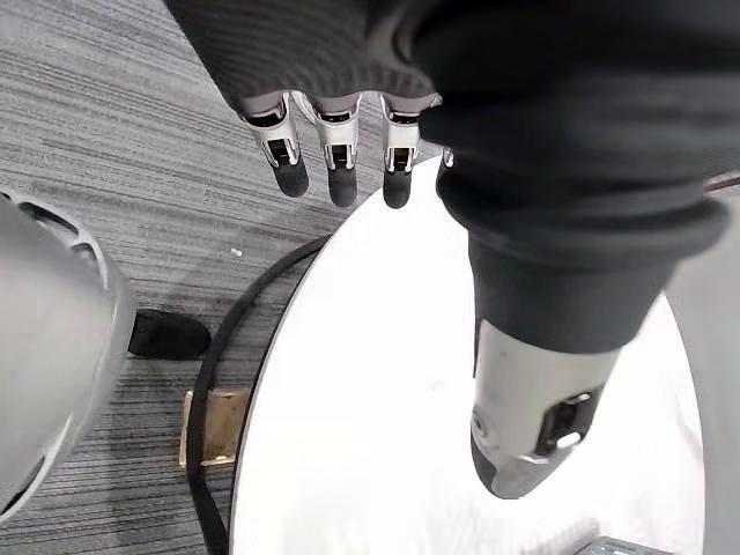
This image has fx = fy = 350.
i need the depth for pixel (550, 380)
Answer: About 0.08 m.
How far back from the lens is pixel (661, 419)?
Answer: About 0.48 m.
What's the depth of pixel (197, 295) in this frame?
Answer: About 0.55 m.
